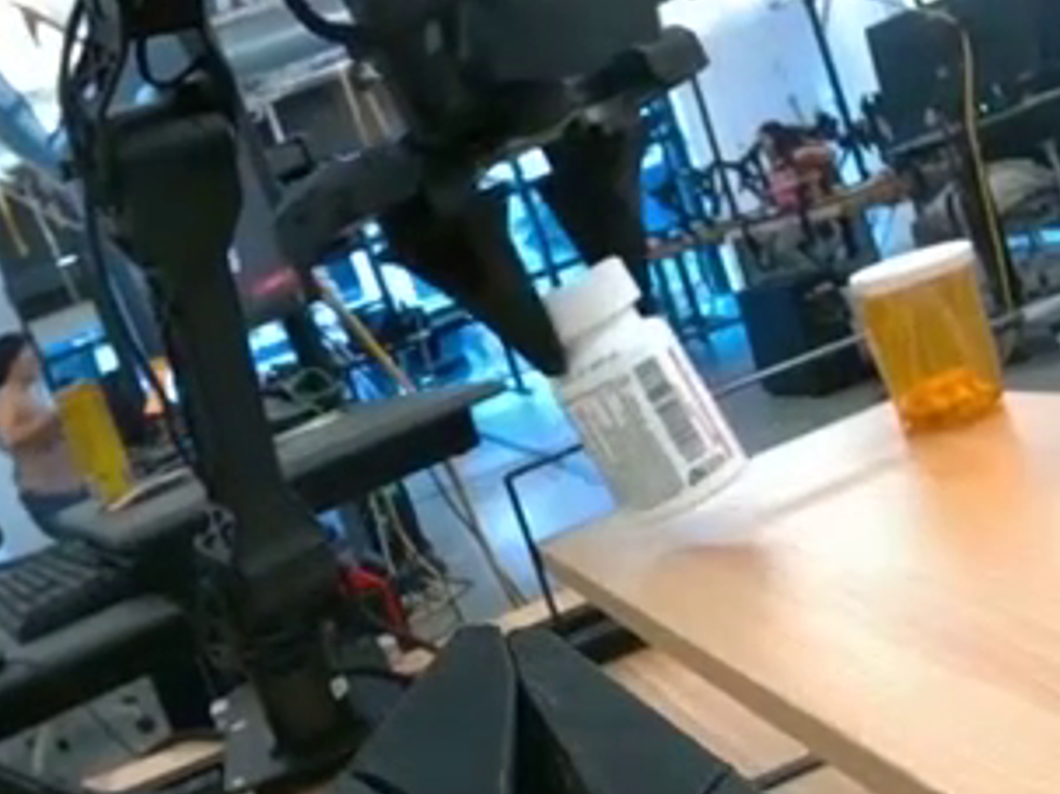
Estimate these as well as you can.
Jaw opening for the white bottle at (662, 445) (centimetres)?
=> 5 cm
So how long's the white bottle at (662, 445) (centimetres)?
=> 9 cm
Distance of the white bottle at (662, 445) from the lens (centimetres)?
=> 42 cm
